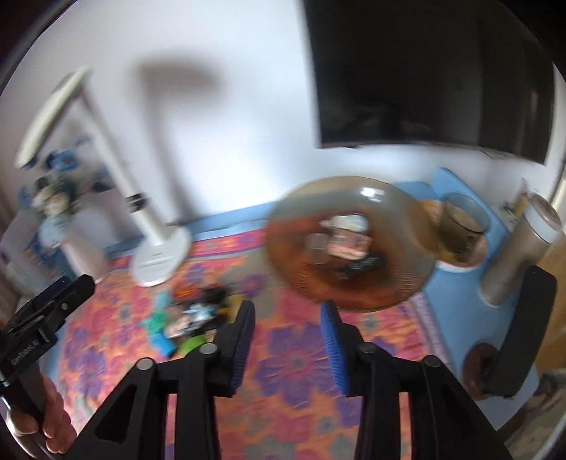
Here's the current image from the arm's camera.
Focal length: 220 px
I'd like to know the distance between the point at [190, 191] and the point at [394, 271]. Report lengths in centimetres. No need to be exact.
Approximately 44 cm.
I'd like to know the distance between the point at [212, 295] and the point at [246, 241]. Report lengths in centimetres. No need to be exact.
Approximately 13 cm.
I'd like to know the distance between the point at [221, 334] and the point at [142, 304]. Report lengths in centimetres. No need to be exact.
Approximately 37 cm.
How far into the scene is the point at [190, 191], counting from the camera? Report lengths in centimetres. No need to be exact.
Approximately 45 cm.
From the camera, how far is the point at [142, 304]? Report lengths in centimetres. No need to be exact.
Approximately 35 cm.
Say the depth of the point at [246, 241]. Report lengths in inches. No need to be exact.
Approximately 16 in.
